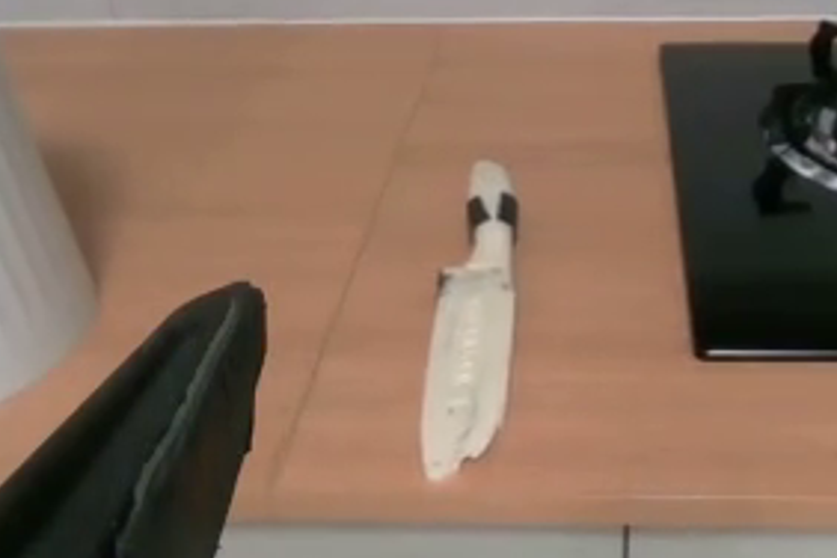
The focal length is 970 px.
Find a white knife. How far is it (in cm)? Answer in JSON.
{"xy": [473, 327], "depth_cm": 48.2}
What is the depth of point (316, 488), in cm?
42.8
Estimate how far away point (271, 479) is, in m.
0.43
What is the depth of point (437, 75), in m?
0.73
